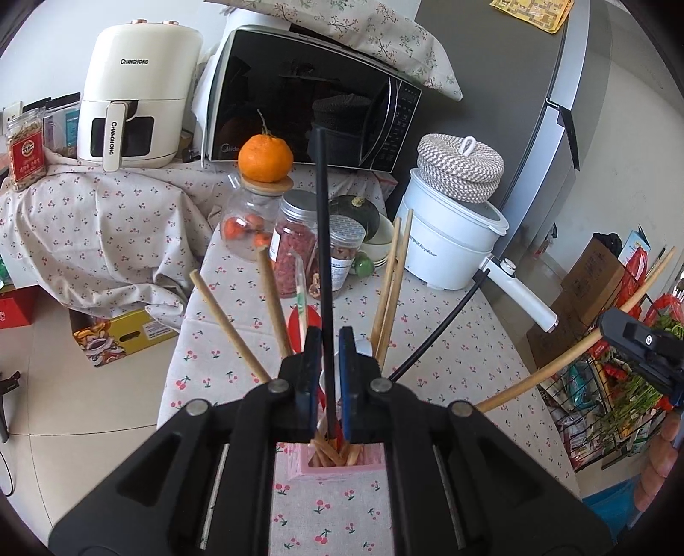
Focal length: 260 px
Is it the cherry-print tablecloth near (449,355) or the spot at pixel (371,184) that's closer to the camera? the cherry-print tablecloth near (449,355)
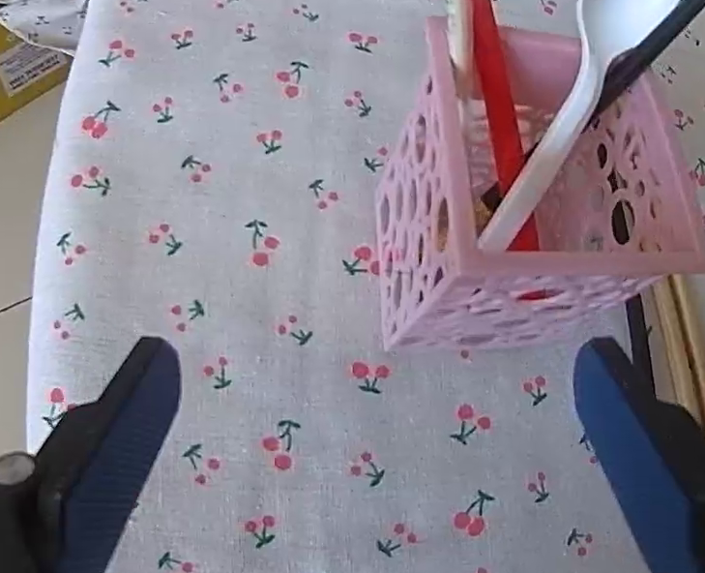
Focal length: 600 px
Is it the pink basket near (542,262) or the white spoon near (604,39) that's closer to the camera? the pink basket
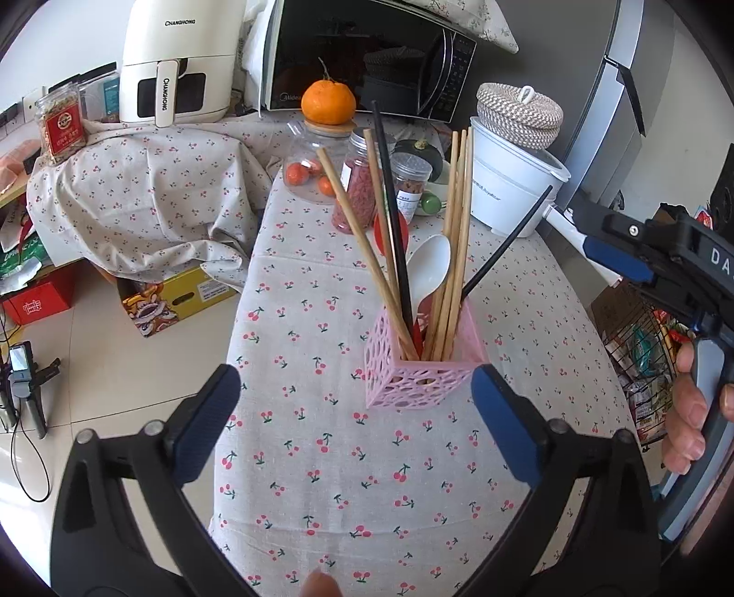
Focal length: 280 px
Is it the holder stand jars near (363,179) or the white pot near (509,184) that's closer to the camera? the holder stand jars
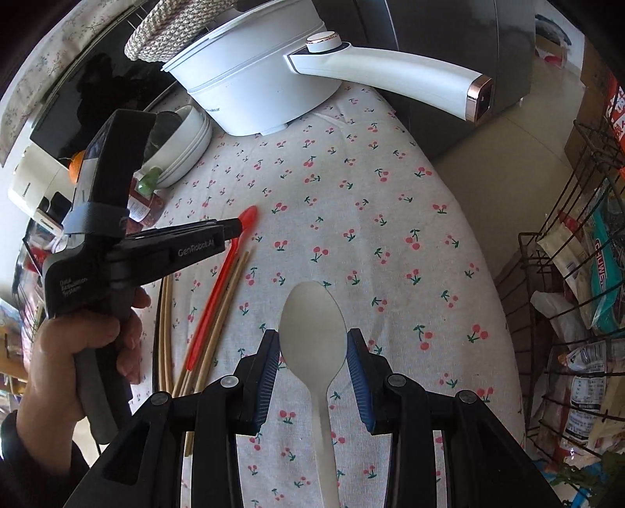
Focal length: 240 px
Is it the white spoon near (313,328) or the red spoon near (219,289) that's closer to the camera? the white spoon
